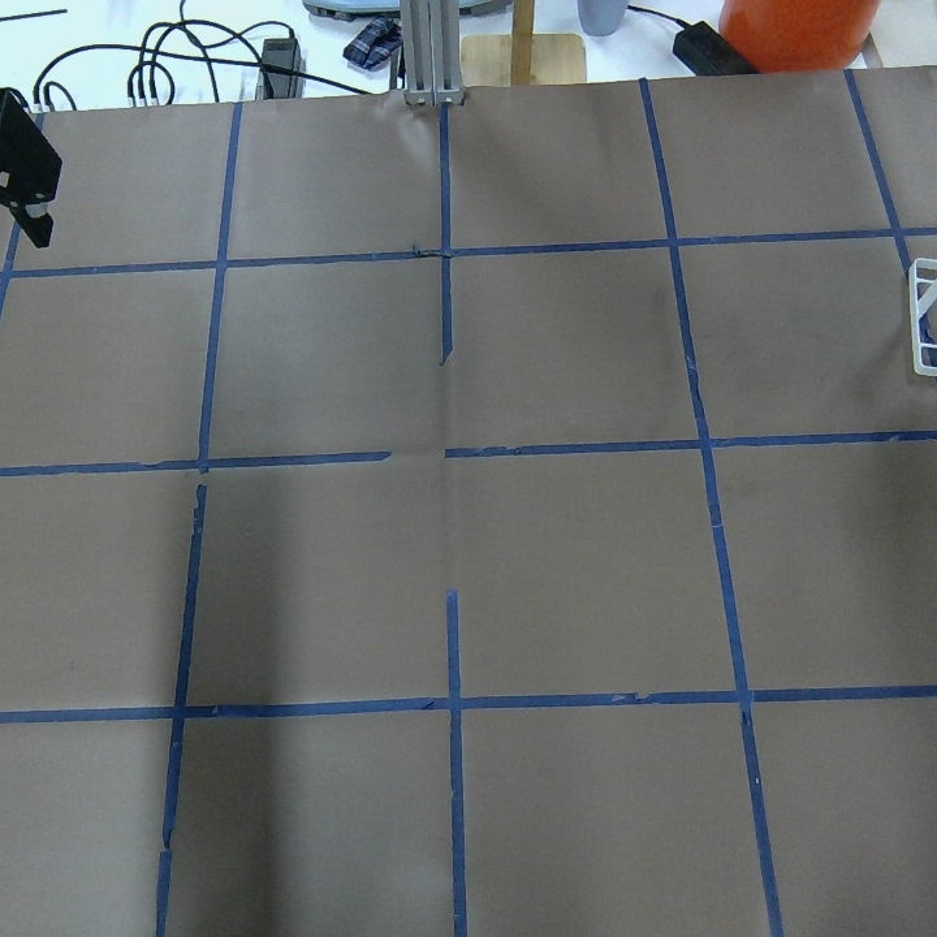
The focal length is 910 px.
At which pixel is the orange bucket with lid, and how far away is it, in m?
(777, 37), 1.099 m
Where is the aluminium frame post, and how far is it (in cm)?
(431, 29), 97.2 cm
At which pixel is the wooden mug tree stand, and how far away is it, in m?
(526, 56), 1.150 m
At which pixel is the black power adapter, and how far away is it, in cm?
(281, 74), 117.7 cm
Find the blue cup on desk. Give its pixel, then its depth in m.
(597, 17), 1.178 m
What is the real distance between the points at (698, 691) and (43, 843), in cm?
56.3
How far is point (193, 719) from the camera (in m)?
0.80
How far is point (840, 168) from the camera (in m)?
1.00
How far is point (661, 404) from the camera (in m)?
0.90
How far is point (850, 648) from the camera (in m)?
0.79
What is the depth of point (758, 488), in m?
0.86
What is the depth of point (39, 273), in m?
1.00
